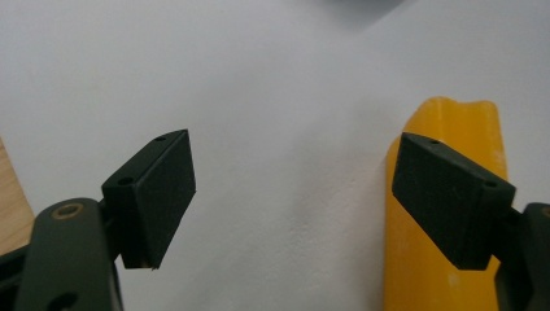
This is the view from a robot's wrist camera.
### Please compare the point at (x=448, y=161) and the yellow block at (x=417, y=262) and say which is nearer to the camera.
That would be the point at (x=448, y=161).

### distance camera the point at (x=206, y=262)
Somewhere near 163 mm.

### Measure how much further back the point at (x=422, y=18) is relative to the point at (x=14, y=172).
Around 30 mm, I think.

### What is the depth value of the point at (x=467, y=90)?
Around 198 mm.

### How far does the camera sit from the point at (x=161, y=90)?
About 214 mm from the camera.

